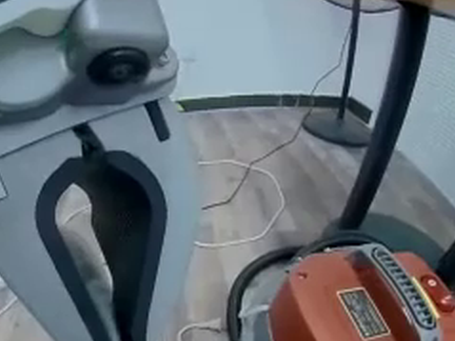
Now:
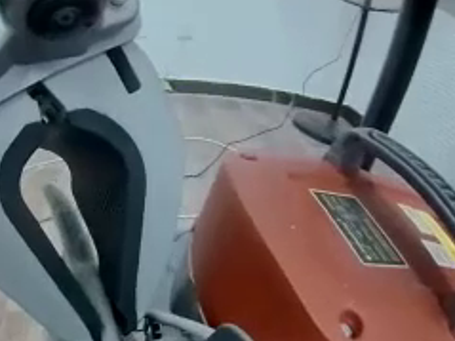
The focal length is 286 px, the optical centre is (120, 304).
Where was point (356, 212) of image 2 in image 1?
[363, 302]
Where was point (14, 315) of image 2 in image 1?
out of view
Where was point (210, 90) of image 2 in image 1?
[220, 106]
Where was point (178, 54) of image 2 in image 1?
[185, 77]
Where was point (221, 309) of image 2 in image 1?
out of view
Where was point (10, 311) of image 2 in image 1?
out of view
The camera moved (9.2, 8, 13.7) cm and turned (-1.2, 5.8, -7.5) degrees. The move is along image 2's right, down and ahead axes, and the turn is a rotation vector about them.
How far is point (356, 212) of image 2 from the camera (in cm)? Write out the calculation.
Match in image 1: (363, 302)
Lens distortion: too large to triangulate
Depth by eye ~ 13.8 cm
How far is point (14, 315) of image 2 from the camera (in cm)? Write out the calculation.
Match in image 1: out of view, so can't triangulate
Depth by eye ~ 63.4 cm
